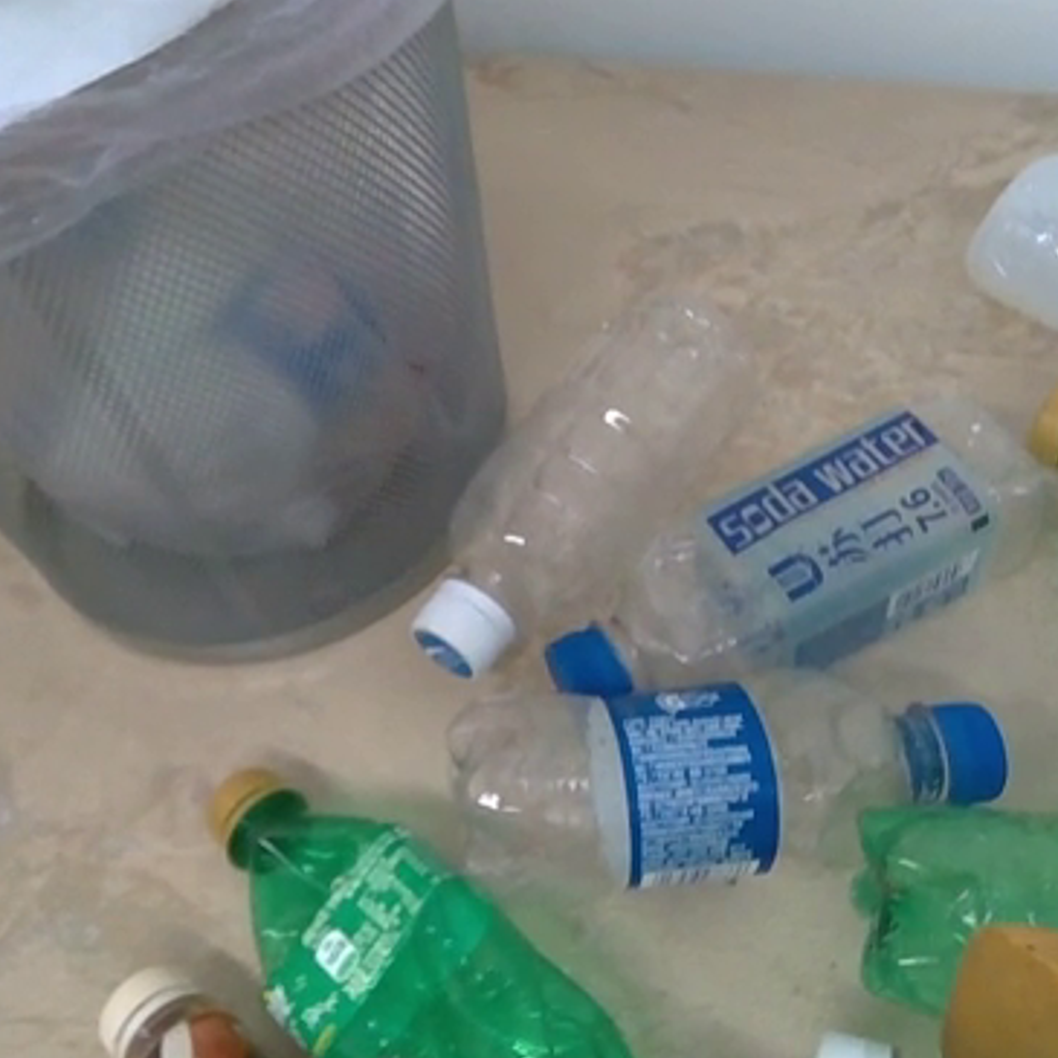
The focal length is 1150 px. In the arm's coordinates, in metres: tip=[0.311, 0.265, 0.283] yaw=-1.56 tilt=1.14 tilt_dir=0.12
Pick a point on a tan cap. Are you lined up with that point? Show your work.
Tan cap: pixel (244, 801)
Going straight down, the gripper lands: below the image
Error right in the image ≈ -0.104 m
Error up in the image ≈ 0.139 m
Image right, in the arm's axes = (cos(yaw), sin(yaw)) = (cos(-1.56), sin(-1.56)) = (0.011, -1.000)
Image up, in the arm's axes = (-sin(yaw), cos(yaw)) = (1.000, 0.011)
Move = error right * image right + error up * image up = -0.104 * (0.011, -1.000) + 0.139 * (1.000, 0.011) = (0.138, 0.106) m
New position = tip + move = (0.311, 0.265) + (0.138, 0.106) = (0.449, 0.371) m
Length of the move = sqrt(0.138^2 + 0.106^2) = 0.174 m
Lined up (within 0.02 m)? 0.174 >= 0.02, so no
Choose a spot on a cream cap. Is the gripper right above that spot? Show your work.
Cream cap: pixel (149, 1013)
Going straight down, the gripper lands: below the image
Error right in the image ≈ -0.128 m
Error up in the image ≈ 0.072 m
Image right, in the arm's axes = (cos(yaw), sin(yaw)) = (cos(-1.56), sin(-1.56)) = (0.011, -1.000)
Image up, in the arm's axes = (-sin(yaw), cos(yaw)) = (1.000, 0.011)
Move = error right * image right + error up * image up = -0.128 * (0.011, -1.000) + 0.072 * (1.000, 0.011) = (0.071, 0.129) m
New position = tip + move = (0.311, 0.265) + (0.071, 0.129) = (0.382, 0.394) m
Length of the move = sqrt(0.071^2 + 0.129^2) = 0.147 m
Lined up (within 0.02 m)? 0.147 >= 0.02, so no
